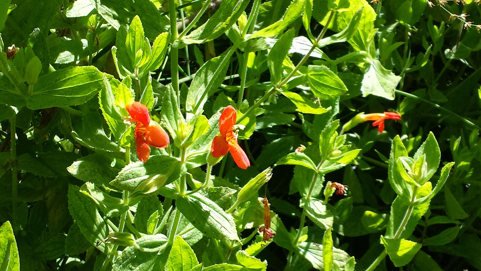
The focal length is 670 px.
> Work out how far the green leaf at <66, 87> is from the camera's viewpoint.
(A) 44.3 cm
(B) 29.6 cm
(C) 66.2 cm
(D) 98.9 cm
(A)
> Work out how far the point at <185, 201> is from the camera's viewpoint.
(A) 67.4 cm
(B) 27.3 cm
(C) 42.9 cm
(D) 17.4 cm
(C)
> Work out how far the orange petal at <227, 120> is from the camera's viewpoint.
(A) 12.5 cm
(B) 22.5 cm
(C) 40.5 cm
(C)
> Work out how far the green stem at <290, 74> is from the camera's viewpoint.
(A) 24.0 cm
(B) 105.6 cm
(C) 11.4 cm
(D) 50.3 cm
(D)
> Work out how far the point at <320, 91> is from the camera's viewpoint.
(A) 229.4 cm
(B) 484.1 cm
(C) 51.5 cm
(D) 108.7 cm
(C)
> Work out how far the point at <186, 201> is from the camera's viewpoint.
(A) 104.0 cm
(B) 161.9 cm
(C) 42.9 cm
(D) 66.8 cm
(C)
